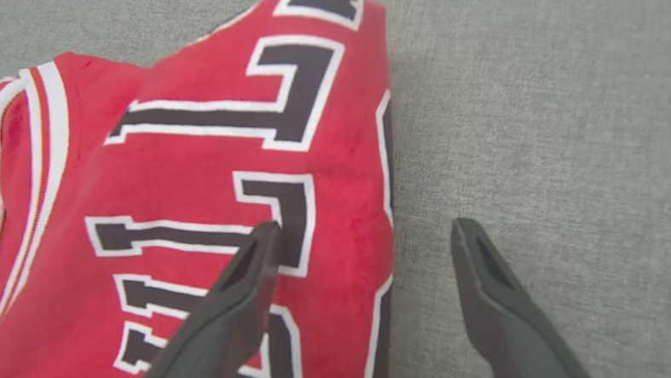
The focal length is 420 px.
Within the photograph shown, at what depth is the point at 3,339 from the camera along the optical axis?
13.4 centimetres

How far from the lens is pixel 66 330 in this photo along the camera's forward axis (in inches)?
5.13

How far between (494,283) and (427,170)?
0.186 ft

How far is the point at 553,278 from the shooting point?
111 mm

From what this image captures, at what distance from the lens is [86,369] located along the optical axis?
0.428 feet

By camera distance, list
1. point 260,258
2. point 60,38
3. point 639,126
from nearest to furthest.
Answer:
1. point 260,258
2. point 639,126
3. point 60,38

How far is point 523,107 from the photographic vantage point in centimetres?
12.5

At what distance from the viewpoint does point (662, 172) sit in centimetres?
10.7

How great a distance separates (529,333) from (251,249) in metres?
0.056

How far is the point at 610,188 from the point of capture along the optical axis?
111 mm

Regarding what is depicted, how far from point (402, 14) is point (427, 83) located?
0.031 metres

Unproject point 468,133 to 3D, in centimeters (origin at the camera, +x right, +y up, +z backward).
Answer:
(4.2, 1.7, -12.9)

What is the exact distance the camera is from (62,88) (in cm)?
17.7

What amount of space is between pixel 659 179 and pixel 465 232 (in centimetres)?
6.1

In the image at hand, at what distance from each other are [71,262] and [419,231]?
10.2 cm

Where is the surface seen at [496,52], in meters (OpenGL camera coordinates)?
(0.053, 0.045, -0.133)

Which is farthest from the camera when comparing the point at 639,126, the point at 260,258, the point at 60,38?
the point at 60,38

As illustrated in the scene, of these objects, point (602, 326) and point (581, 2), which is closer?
point (602, 326)

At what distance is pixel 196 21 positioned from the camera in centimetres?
19.0

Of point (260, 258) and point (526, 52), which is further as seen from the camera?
point (526, 52)

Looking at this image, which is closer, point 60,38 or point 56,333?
point 56,333

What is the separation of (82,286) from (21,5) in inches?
9.18

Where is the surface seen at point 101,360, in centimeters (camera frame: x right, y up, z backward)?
(-6.8, -5.0, -12.9)
